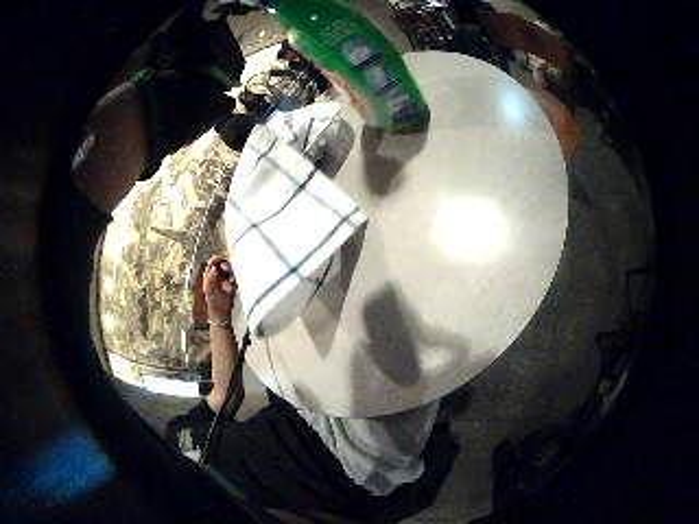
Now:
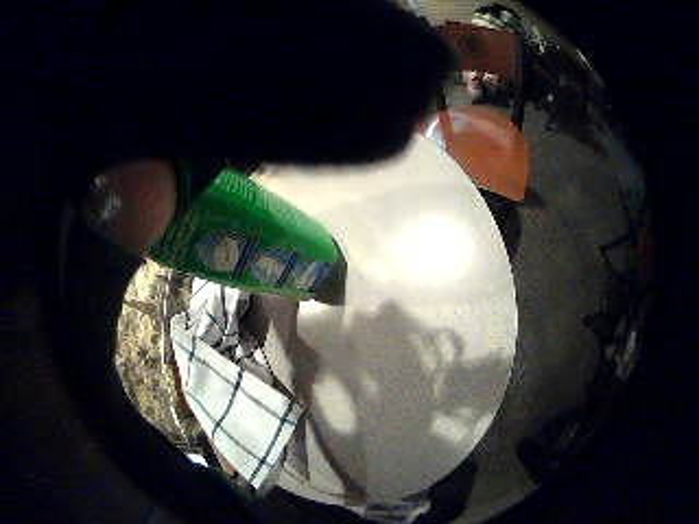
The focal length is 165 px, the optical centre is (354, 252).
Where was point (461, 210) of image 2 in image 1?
[511, 92]
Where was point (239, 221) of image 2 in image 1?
[379, 40]
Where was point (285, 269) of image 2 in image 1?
[393, 82]
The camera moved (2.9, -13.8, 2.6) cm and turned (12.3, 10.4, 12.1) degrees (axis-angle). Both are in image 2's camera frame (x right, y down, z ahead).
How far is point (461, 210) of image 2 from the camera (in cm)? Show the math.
In image 1: (511, 92)
Lens distortion: too large to triangulate
Depth by eye ≈ 10.1 cm
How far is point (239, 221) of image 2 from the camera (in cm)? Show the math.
In image 1: (379, 40)
Lens distortion: too large to triangulate
Depth by eye ≈ 7.2 cm
